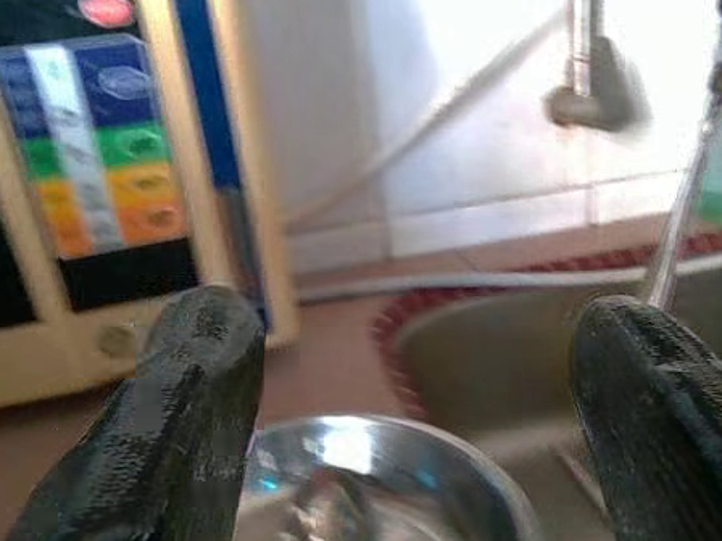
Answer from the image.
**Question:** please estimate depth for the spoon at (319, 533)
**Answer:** 25 cm

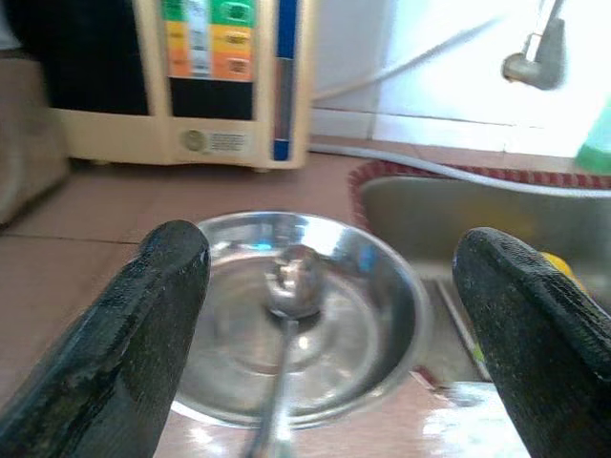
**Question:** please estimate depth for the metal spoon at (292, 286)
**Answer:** 24 cm

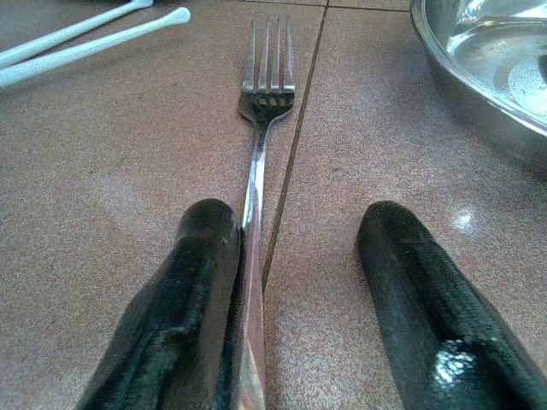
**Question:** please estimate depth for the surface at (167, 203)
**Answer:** 12 cm

